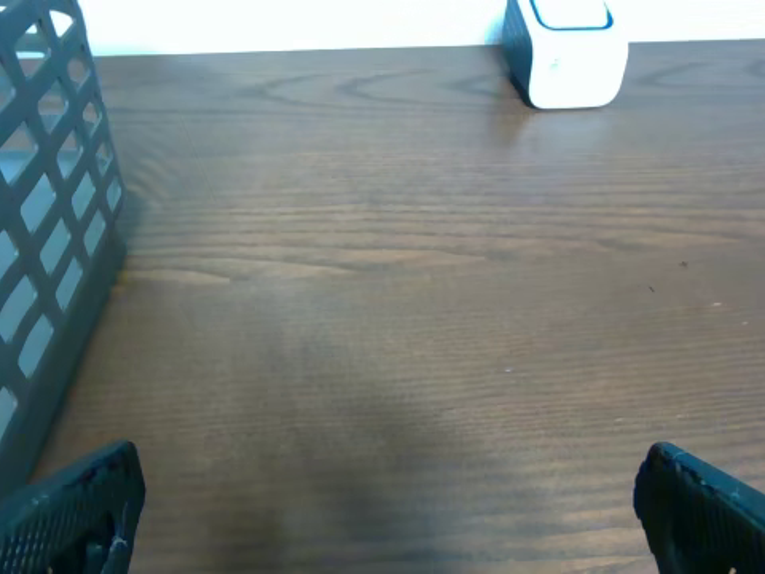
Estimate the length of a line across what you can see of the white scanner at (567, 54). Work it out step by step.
Actual size ~ 11.3 cm
Edges: (506, 54), (627, 54)
Size in the image = 627 - 506 = 121 px
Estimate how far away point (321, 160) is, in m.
0.400
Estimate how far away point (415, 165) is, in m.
0.401
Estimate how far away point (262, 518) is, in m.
0.215
